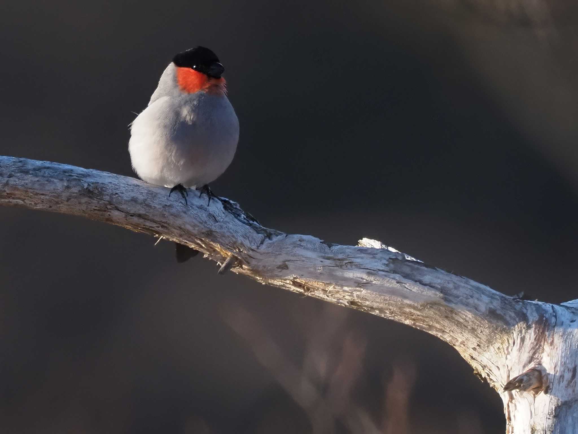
Q1. Find the distance between the knot on branch at [527, 381] and the camera.
A) 57.7 centimeters
B) 81.9 centimeters
C) 116.3 centimeters
A1. A) 57.7 centimeters

Q2. Find the distance between the surface at [273, 246] and the camera.
A) 64.1 centimeters
B) 30.2 centimeters
A2. A) 64.1 centimeters

Q3. Find the distance between the surface at [332, 280] and the camera.
A) 63.1 centimeters
B) 94.1 centimeters
A3. A) 63.1 centimeters

Q4. Find the distance between the surface at [176, 227] and the camera.
A) 64.0 centimeters
B) 32.4 centimeters
C) 16.4 centimeters
A4. A) 64.0 centimeters

Q5. Find the distance between the surface at [170, 202] and the camera.
A) 13.5 centimeters
B) 29.4 centimeters
C) 64.0 centimeters
A5. C) 64.0 centimeters

